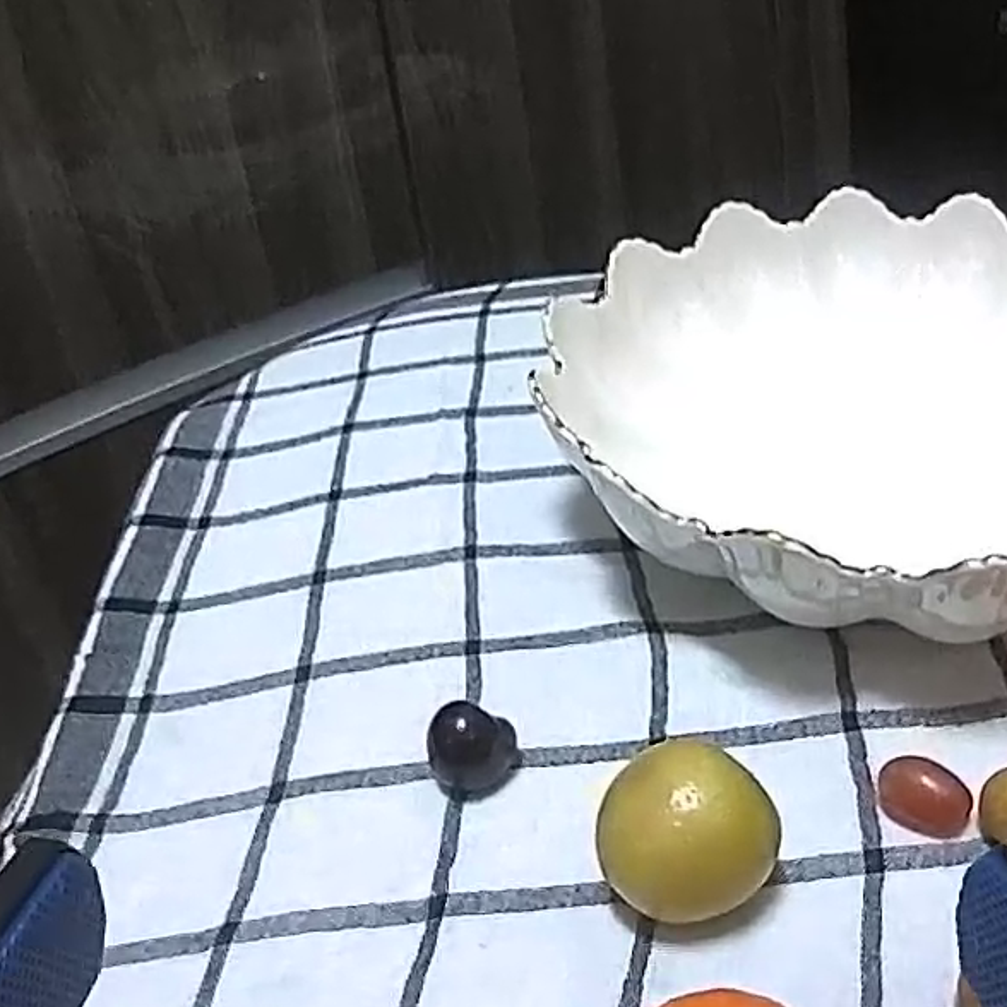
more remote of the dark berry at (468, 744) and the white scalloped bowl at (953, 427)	The white scalloped bowl
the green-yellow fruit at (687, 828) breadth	4.6 centimetres
